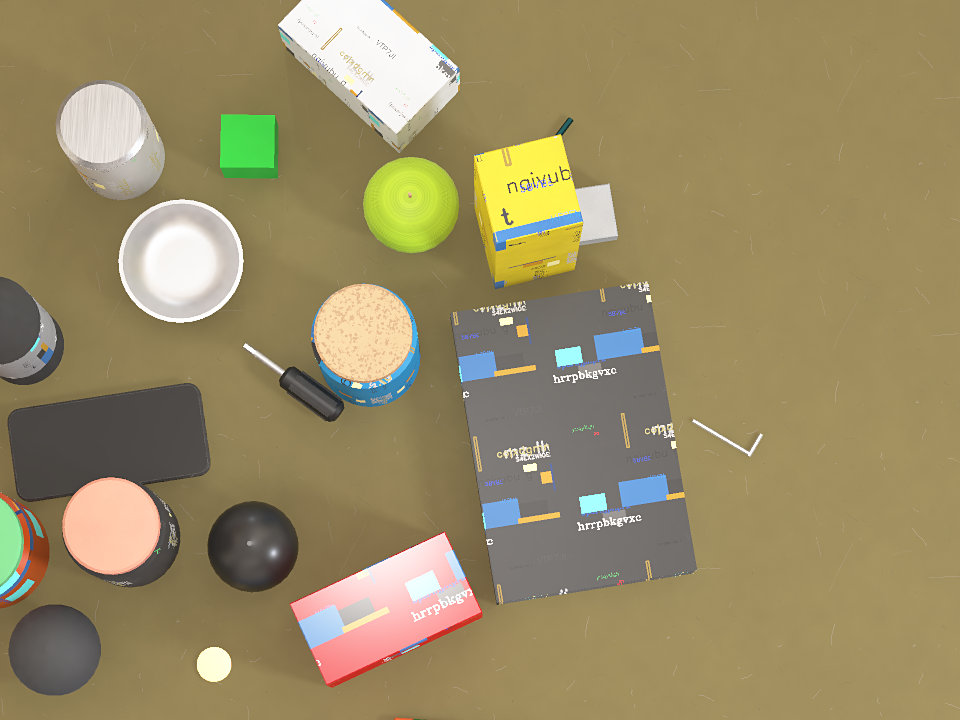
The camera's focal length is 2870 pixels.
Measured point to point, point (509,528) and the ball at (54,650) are 0.34 m apart.
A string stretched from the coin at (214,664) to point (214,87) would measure 0.44 m.
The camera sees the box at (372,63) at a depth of 2.11 m.
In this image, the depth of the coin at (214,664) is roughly 2.12 m.
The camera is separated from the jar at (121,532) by 2.01 m.
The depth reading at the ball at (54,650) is 2.06 m.
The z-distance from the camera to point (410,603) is 2.05 m.
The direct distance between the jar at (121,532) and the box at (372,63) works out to 0.39 m.
